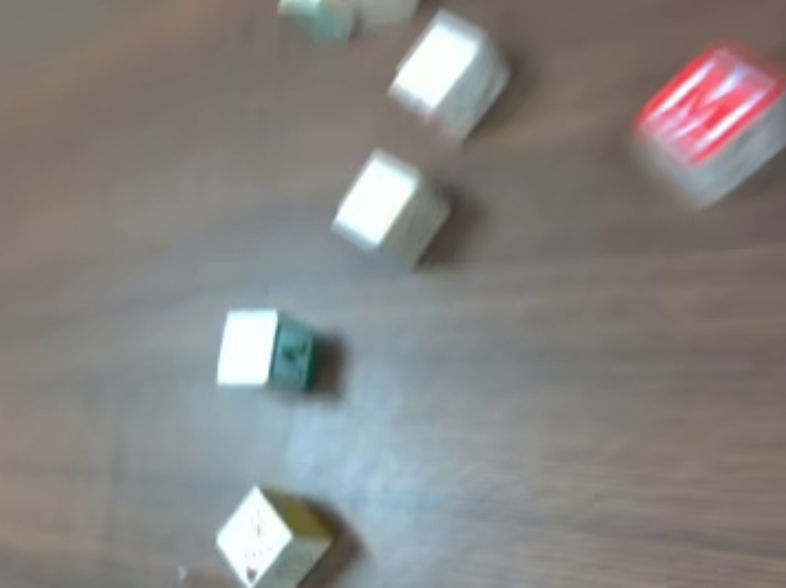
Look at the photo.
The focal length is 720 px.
The span of the aeroplane cube at <452, 75> from edge to edge is 4.0 cm.
The aeroplane cube at <452, 75> is at a depth of 29.3 cm.
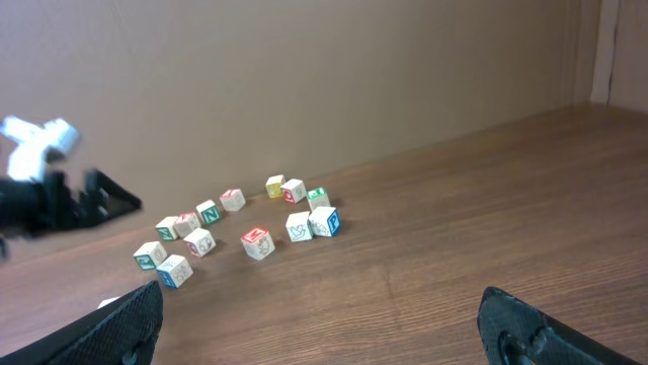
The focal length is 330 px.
The span of the airplane cube at <257, 239> from edge to edge is 3.9 cm.
The green-lettered cube at <165, 228> is at a depth of 55.8 cm.
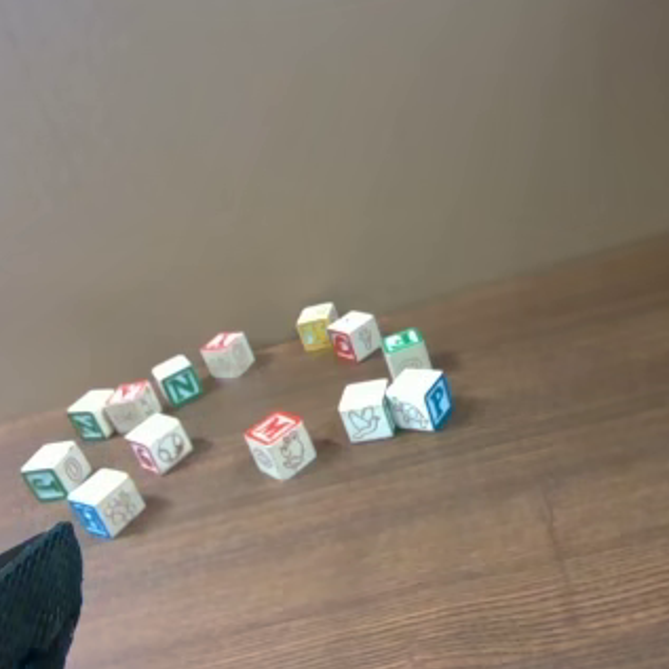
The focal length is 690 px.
The green-lettered cube at <53, 473> is at a depth of 48.8 cm.
